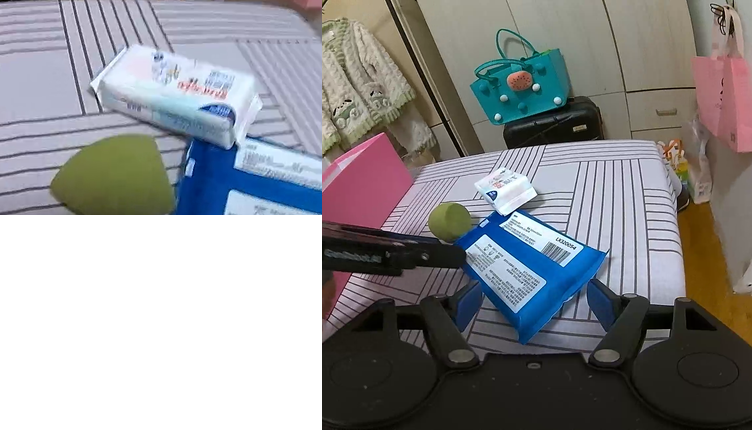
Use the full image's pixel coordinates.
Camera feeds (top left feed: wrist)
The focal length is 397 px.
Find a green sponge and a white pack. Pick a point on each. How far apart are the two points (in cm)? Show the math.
Green sponge: at (113, 181), depth: about 16.1 cm
White pack: at (178, 96), depth: about 20.5 cm
Difference in the image plane: about 4.7 cm
Depth difference = 20.5 - 16.1 = 4.4 cm
Straight-line distance = sqrt(difference in the image plane^2 + depth difference^2) = sqrt(4.7^2 + 4.4^2) = 6.4 cm
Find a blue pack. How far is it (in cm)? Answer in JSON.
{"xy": [279, 207], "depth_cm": 19.1}
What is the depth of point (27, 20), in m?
0.255
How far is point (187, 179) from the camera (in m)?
0.195
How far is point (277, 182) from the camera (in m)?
0.201
